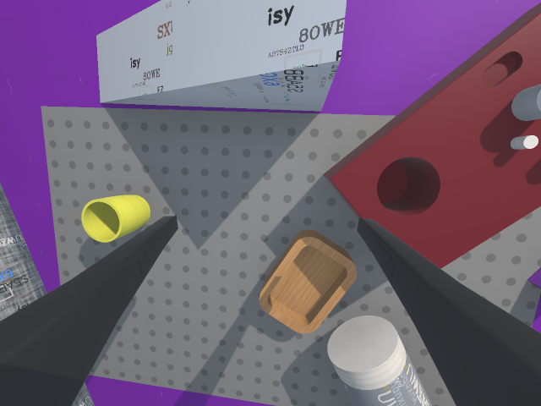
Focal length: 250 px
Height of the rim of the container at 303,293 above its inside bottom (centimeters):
1.3 cm
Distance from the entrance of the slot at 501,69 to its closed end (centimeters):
0.4 cm
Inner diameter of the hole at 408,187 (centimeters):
3.5 cm
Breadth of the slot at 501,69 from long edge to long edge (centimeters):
1.1 cm
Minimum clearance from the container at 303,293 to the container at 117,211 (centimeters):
11.7 cm
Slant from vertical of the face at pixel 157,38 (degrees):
62°
